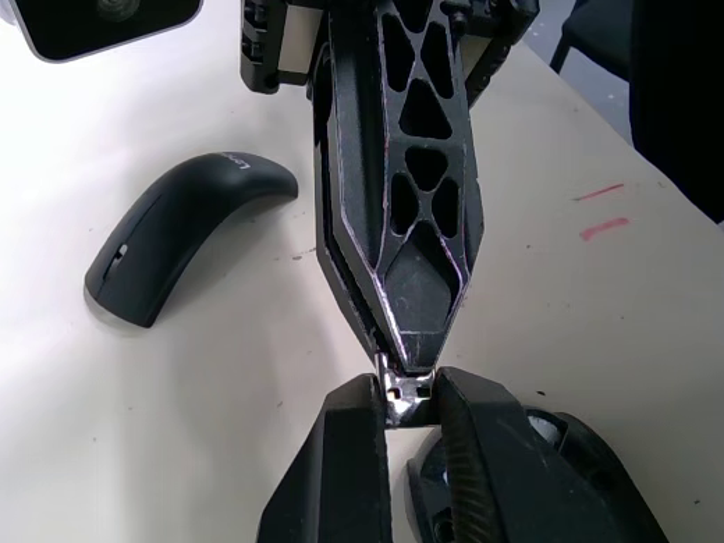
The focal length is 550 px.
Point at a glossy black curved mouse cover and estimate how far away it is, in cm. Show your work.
Pixel: (148, 251)
Opposite edges: (98, 302), (261, 158)
Span in the image = sqrt((261 - 98)^2 + (302 - 158)^2) = 217 px
True span ≈ 10.1 cm
Depth = focal length * true span / span in the image = 550 * 10.1 / 217 = 25.6 cm
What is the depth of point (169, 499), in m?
0.189
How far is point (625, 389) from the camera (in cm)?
17.8
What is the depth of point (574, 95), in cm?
27.5
